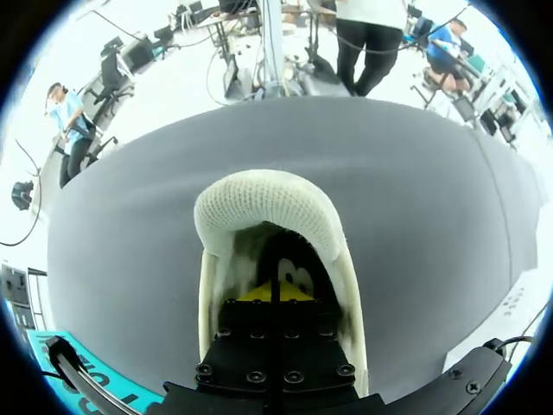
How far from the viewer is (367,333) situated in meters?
0.125

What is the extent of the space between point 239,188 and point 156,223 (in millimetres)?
166

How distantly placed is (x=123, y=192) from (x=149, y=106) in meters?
2.121

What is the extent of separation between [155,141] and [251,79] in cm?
96.0

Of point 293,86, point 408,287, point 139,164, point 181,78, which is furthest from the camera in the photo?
point 181,78

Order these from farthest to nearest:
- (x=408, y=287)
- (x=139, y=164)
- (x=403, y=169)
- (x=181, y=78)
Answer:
(x=181, y=78), (x=139, y=164), (x=403, y=169), (x=408, y=287)

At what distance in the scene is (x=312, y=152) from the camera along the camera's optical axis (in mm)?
184

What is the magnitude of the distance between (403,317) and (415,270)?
4.9 centimetres

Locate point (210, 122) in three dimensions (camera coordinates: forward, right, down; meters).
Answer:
(0.212, -0.089, -0.120)

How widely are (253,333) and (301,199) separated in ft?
0.191

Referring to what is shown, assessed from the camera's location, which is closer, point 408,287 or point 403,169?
point 408,287

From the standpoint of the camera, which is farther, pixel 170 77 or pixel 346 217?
pixel 170 77

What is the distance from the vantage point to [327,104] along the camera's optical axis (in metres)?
0.207

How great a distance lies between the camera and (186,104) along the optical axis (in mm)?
1344

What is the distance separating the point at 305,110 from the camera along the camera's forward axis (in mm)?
205

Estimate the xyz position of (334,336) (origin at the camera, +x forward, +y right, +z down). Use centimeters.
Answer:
(6.1, 2.5, 5.3)

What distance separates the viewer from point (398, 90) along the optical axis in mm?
1255

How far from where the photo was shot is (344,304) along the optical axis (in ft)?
0.249

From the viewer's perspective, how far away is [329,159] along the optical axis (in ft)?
0.590

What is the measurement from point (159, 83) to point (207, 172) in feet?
8.842

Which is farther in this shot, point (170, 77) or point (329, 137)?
point (170, 77)

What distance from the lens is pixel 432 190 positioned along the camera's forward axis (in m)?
0.160

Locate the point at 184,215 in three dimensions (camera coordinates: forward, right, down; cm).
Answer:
(17.4, -9.6, 0.4)
